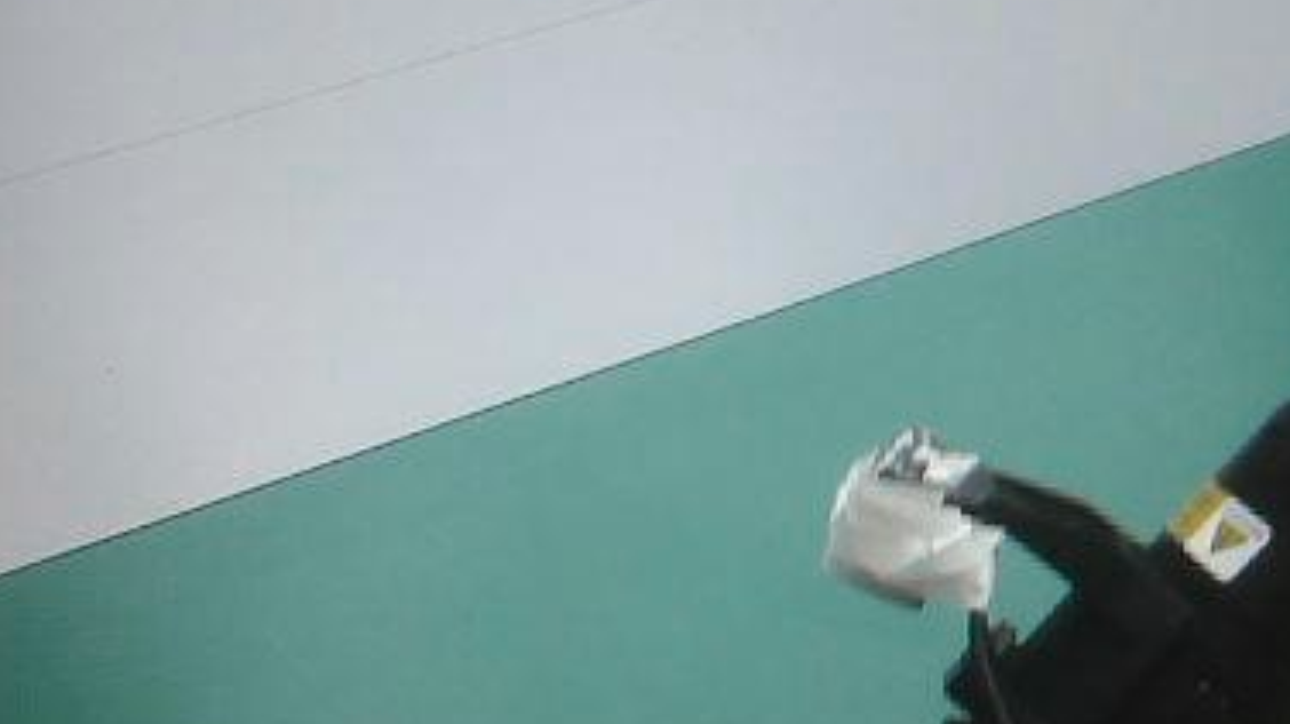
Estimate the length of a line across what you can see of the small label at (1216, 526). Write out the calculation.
Actual size ≈ 2.2 cm
Edge pixels: (1192, 502), (1250, 560)
Apparent size = √((1250 − 1192)² + (560 − 502)²) = 82 px
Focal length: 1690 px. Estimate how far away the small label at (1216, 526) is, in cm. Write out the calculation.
Distance from the camera = focal length × actual size / apparent size = 1690 × 2.2 / 82 = 45.3 cm
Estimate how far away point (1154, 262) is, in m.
0.890
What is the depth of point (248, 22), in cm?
280.2
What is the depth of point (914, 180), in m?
2.377
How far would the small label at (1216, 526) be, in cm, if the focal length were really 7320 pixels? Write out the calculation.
Distance from the camera = focal length × actual size / apparent size = 7320 × 2.2 / 82 = 196.4 cm
